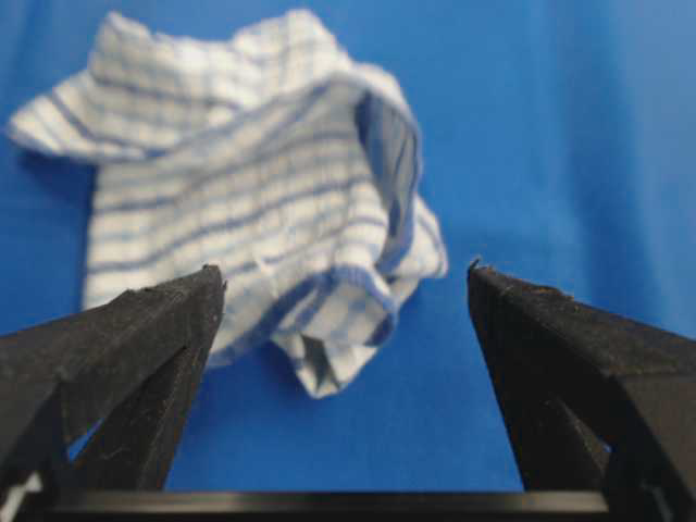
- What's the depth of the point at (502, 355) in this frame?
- 5.6 inches
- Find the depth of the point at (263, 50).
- 12.4 inches
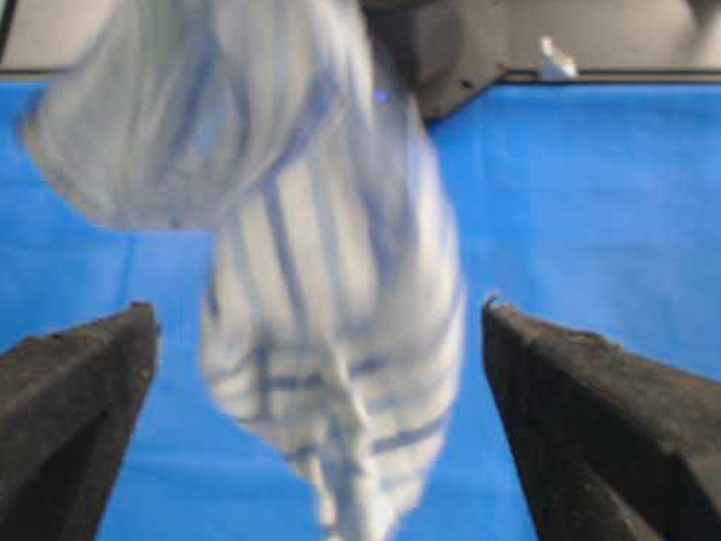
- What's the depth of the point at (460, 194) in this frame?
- 28.9 inches
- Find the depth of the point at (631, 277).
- 27.0 inches
